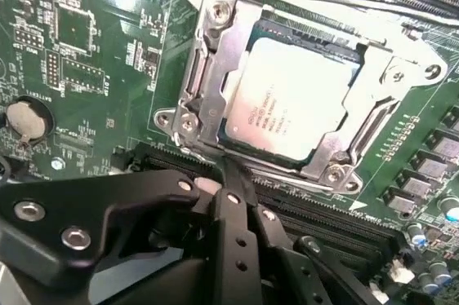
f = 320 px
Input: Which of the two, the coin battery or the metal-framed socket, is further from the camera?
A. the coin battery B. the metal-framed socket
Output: A
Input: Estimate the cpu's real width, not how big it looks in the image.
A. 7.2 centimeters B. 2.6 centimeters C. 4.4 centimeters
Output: C
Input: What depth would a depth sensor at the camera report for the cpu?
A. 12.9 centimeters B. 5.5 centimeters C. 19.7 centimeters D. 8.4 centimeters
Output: A
